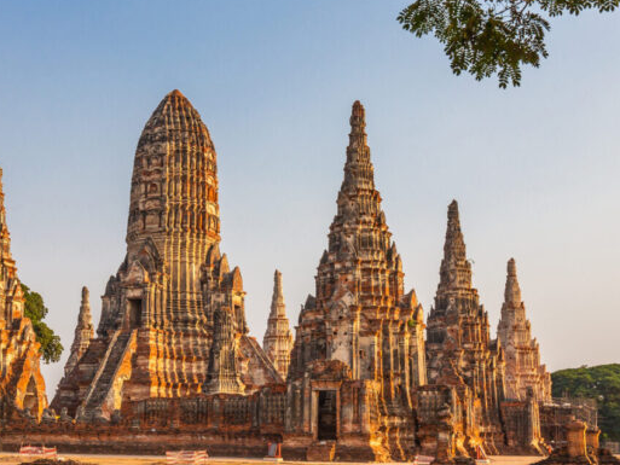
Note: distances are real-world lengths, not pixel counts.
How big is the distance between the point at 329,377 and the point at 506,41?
25.1 metres

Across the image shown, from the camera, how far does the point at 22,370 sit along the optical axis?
41.3 metres

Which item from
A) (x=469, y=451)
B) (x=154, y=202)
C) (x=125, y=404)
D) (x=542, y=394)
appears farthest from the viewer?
(x=542, y=394)

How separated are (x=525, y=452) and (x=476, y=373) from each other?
12.6 ft

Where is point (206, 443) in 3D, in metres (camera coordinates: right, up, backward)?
(-3.67, -7.40, -33.71)

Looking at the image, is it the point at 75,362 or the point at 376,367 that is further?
the point at 75,362

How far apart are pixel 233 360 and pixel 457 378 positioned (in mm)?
9079

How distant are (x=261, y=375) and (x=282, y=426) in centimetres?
1363

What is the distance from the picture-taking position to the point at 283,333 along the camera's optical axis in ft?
184

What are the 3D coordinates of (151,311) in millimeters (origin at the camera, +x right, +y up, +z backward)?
(-7263, -3607, -43533)

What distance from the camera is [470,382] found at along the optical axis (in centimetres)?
4289

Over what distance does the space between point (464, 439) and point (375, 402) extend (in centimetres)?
389

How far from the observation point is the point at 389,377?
33.6 metres

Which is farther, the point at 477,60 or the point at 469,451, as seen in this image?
the point at 469,451

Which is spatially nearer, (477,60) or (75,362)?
(477,60)

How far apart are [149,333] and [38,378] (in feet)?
19.0

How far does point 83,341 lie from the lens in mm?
49295

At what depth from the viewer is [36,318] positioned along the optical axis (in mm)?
56501

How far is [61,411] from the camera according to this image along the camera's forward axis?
42660 millimetres

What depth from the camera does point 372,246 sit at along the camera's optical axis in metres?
35.2

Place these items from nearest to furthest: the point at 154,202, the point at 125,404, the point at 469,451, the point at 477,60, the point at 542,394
the point at 477,60, the point at 469,451, the point at 125,404, the point at 154,202, the point at 542,394

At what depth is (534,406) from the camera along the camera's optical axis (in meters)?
44.4

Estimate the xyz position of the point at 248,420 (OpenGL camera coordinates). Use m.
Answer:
(-2.23, -6.67, -34.29)
